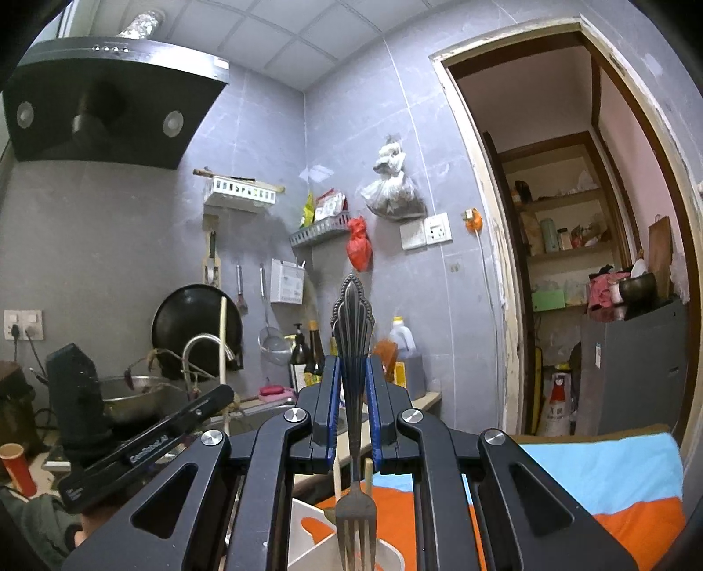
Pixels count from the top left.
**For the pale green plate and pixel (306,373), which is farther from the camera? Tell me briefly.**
I don't see a pale green plate.

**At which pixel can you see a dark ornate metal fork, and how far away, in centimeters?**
(353,325), 12.4 cm

